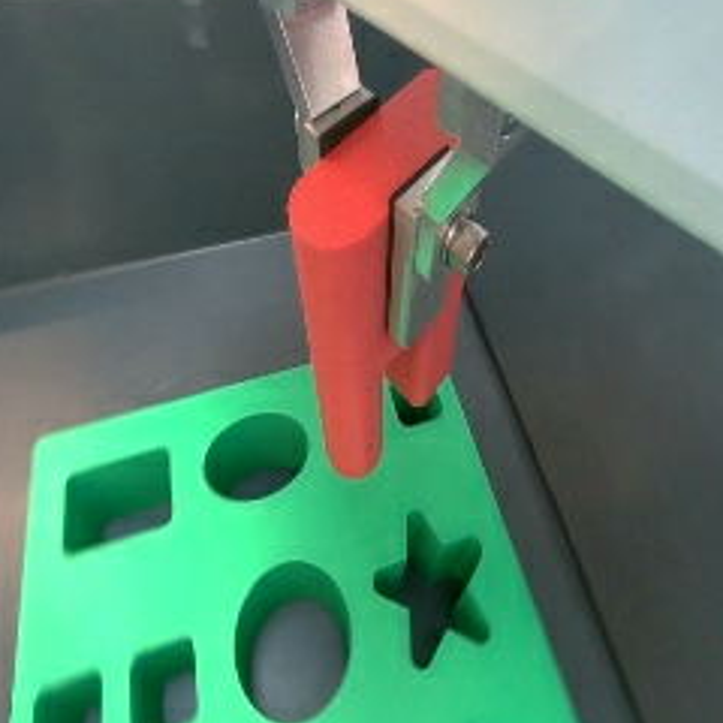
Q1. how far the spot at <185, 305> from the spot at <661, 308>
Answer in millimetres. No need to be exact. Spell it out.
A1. three hundred eighteen millimetres

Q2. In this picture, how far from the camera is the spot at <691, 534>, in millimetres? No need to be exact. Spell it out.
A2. two hundred forty millimetres

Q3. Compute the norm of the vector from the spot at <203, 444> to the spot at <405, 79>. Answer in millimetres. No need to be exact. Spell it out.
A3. two hundred fifty-seven millimetres

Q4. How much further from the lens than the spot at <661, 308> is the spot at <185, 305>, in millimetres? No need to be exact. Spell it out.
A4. eighty-seven millimetres

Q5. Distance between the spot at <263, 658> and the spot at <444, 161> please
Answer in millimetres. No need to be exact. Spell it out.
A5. two hundred eighteen millimetres

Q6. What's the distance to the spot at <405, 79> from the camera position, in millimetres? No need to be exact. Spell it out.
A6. three hundred sixty-six millimetres

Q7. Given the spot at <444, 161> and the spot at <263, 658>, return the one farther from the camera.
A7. the spot at <263, 658>

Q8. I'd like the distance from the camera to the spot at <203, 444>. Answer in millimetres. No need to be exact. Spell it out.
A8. two hundred fifty millimetres

